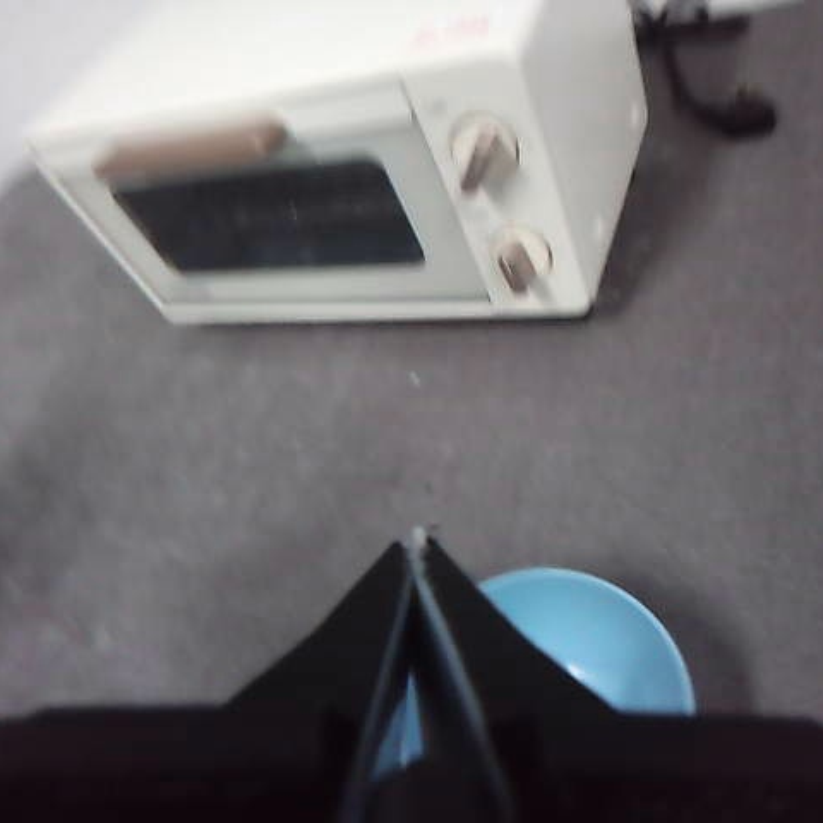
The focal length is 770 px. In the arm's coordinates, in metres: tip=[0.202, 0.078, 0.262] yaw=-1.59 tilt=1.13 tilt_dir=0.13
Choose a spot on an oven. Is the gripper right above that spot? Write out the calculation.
Oven: pixel (357, 153)
Spot straight below the gripper: below the image
Offset right in the image ≈ -0.067 m
Offset up in the image ≈ 0.330 m
Image right, in the arm's axes = (cos(yaw), sin(yaw)) = (cos(-1.59), sin(-1.59)) = (-0.019, -1.000)
Image up, in the arm's axes = (-sin(yaw), cos(yaw)) = (1.000, -0.019)
Move = offset right * image right + offset up * image up = -0.067 * (-0.019, -1.000) + 0.330 * (1.000, -0.019) = (0.331, 0.061) m
Target = tip + move = (0.202, 0.078) + (0.331, 0.061) = (0.533, 0.139) m
Length of the move = sqrt(0.331^2 + 0.061^2) = 0.337 m
Lined up (within 0.02 m)? 0.337 >= 0.02, so no
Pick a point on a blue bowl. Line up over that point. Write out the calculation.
Blue bowl: pixel (597, 643)
Spot straight below the gripper: below the image
Offset right in the image ≈ 0.013 m
Offset up in the image ≈ 0.087 m
Image right, in the arm's axes = (cos(yaw), sin(yaw)) = (cos(-1.59), sin(-1.59)) = (-0.019, -1.000)
Image up, in the arm's axes = (-sin(yaw), cos(yaw)) = (1.000, -0.019)
Move = offset right * image right + offset up * image up = 0.013 * (-0.019, -1.000) + 0.087 * (1.000, -0.019) = (0.087, -0.015) m
Target = tip + move = (0.202, 0.078) + (0.087, -0.015) = (0.289, 0.063) m
Length of the move = sqrt(0.087^2 + (-0.015)^2) = 0.088 m
Lined up before moving (within 0.02 m)? 0.088 >= 0.02, so no
